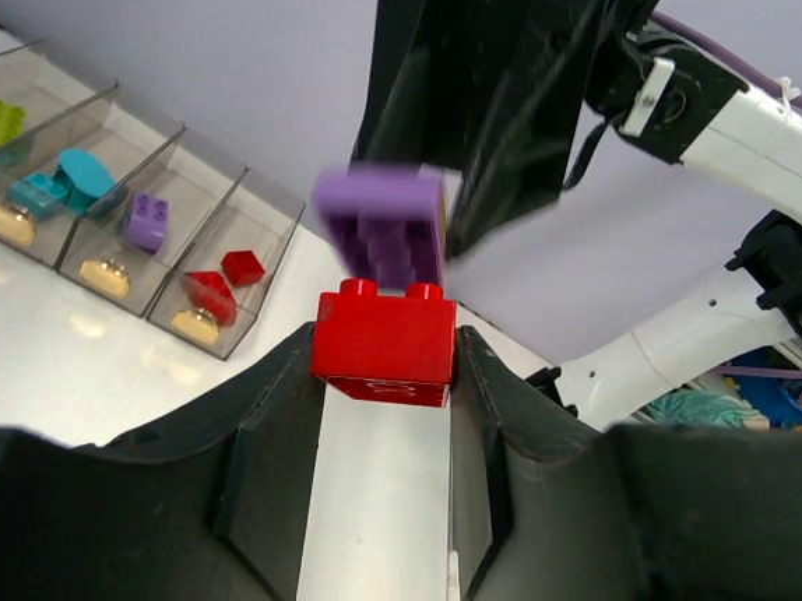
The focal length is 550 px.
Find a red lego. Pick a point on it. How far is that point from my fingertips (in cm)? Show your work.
Where the fingertips would meet: pixel (382, 336), depth: about 14.9 cm
Red lego: pixel (384, 348), depth: about 12.0 cm
Forward = object depth - fingertip depth = 12.0 - 14.9 = -2.9 cm
Right of the fingertips: about 0.2 cm
Down from the fingertips: about -0.1 cm
Straight-line distance = sqrt(forward^2 + right^2 + down^2) = sqrt((-2.9)^2 + 0.2^2 + (-0.1)^2) = 2.9 cm
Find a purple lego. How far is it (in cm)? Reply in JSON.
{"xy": [148, 213], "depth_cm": 50.8}
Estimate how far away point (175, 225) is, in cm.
57.1
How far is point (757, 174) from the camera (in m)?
0.334
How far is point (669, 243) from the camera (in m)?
0.755
